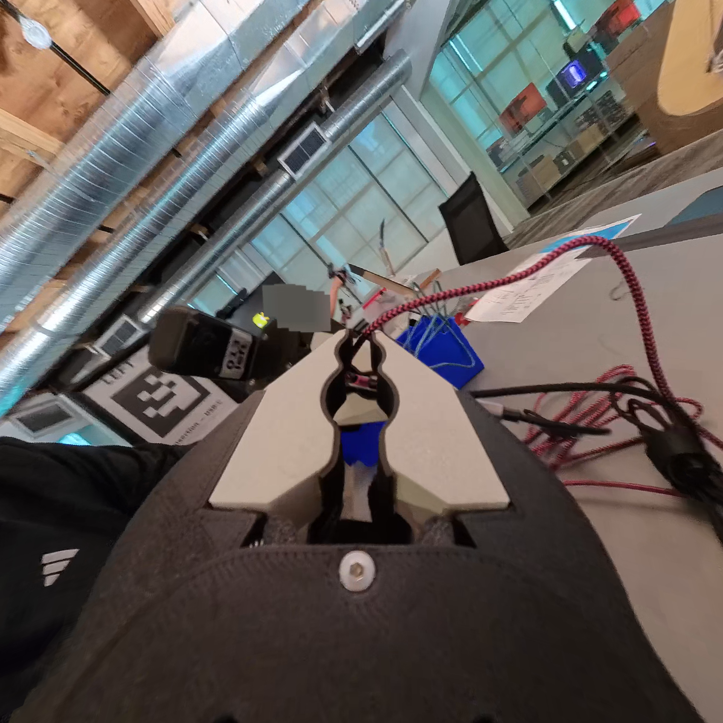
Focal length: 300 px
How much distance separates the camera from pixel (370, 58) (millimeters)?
4318 millimeters
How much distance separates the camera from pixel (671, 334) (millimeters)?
292 millimeters
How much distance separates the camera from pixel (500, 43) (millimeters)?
4444 millimeters
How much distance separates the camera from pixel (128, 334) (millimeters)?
4331 millimeters
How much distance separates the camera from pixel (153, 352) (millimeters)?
189 millimeters
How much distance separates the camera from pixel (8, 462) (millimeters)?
326 millimeters
